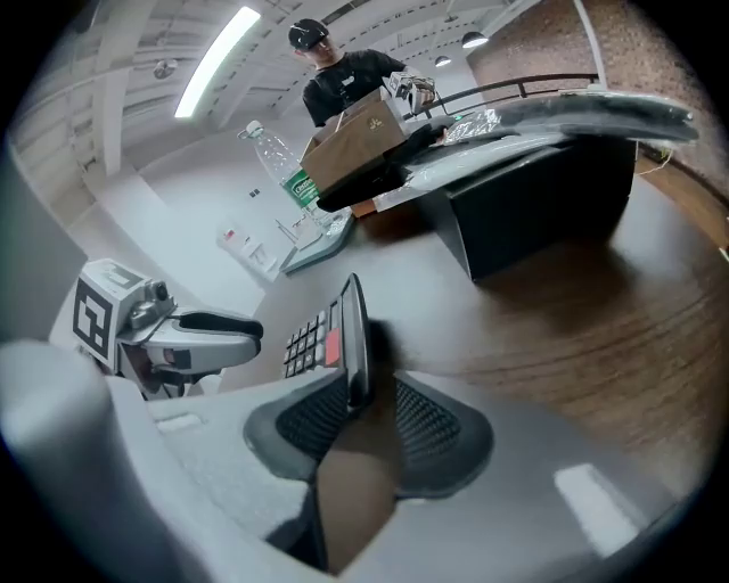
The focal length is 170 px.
Q1. How far into the scene is point (264, 243), counting from the camera?
a. 0.9m
b. 1.5m
c. 2.4m
A1. c. 2.4m

Q2. is the camera less than 3.2m away from point (267, 269)
a. Yes
b. No
A2. a. Yes

Q3. Give the depth of point (267, 216) relative to the camera.
a. 2.5m
b. 6.9m
c. 11.5m
d. 4.2m
A3. a. 2.5m

Q4. Which of point (311, 269) or point (435, 297) is the shorter distance from the camera?
a. point (435, 297)
b. point (311, 269)
A4. a. point (435, 297)

Q5. In this picture, how far from the camera is point (273, 187)?
a. 2.7m
b. 1.3m
A5. a. 2.7m

Q6. how far is it point (273, 187) to point (311, 269)
a. 1.6m
b. 3.3m
A6. b. 3.3m

Q7. Check: point (424, 362) nearer than 0.05m to camera?
a. No
b. Yes
A7. a. No

